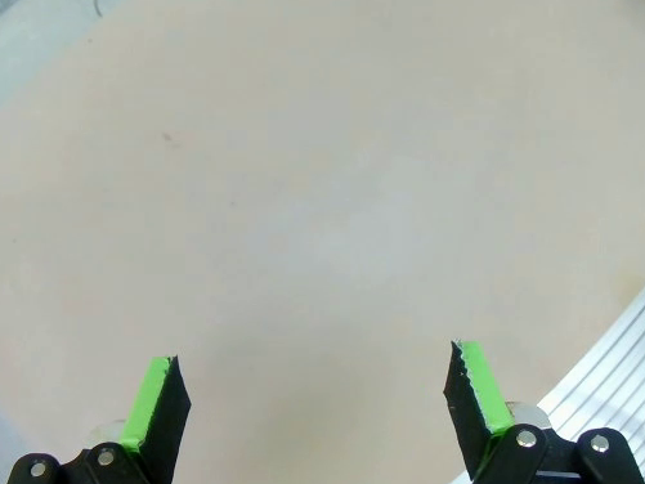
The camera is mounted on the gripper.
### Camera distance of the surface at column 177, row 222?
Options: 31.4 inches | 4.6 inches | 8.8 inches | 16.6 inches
16.6 inches

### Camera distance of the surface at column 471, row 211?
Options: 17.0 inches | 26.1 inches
17.0 inches

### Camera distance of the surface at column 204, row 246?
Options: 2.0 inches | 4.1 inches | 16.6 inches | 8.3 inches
16.6 inches

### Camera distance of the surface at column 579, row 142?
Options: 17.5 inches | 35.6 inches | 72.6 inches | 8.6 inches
17.5 inches

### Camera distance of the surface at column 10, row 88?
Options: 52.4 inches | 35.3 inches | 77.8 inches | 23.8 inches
52.4 inches

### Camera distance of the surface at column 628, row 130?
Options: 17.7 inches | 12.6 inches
17.7 inches

